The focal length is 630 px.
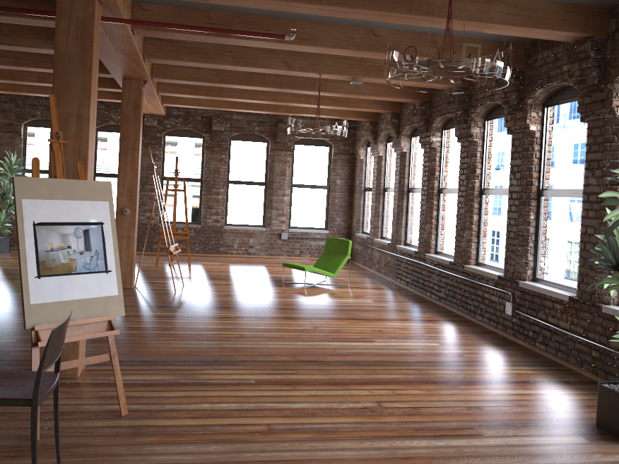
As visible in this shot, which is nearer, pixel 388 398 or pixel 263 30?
pixel 388 398

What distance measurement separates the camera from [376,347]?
6.54 m

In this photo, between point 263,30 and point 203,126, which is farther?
point 203,126

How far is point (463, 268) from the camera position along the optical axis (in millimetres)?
8606

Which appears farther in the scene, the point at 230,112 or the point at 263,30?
the point at 230,112

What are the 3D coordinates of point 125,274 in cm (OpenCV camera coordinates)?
(-271, 62, 929)

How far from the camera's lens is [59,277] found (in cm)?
404

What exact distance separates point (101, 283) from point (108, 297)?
11 cm

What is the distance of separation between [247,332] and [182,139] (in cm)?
828

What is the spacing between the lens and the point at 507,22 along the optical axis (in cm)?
543

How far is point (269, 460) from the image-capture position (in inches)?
145

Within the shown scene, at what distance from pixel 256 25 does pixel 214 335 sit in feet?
10.8

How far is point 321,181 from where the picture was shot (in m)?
14.8

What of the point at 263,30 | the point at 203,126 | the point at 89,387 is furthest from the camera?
the point at 203,126

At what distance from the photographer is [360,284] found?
1095 cm

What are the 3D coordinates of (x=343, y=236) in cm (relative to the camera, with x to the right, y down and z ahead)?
(81, 10, 1483)

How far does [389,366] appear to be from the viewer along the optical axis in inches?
230

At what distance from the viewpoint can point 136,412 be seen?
14.2 ft

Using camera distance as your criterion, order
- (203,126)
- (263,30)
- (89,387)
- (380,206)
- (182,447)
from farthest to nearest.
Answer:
(203,126) → (380,206) → (263,30) → (89,387) → (182,447)

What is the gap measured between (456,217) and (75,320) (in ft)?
21.2

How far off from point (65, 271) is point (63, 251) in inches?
5.3

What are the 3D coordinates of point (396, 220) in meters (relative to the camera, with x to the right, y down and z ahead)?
(1.60, -0.21, 11.55)

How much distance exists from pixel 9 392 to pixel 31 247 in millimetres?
1622
